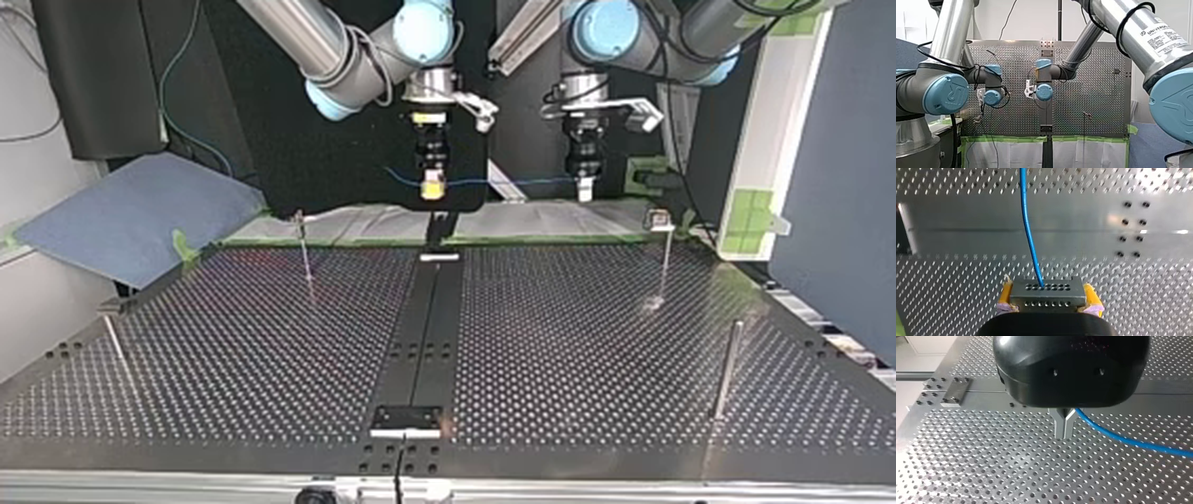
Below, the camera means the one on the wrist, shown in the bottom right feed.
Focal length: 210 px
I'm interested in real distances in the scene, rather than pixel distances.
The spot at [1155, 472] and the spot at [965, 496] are 0.34 metres apart.
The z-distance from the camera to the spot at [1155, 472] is 0.38 metres.
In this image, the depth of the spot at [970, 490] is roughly 0.38 metres.
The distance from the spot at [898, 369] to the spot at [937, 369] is 1.61 metres.
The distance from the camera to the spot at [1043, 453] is 0.42 metres.
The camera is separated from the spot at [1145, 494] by 0.36 metres.
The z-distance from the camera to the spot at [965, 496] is 0.38 metres.
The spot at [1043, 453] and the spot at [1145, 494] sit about 0.19 metres from each other.
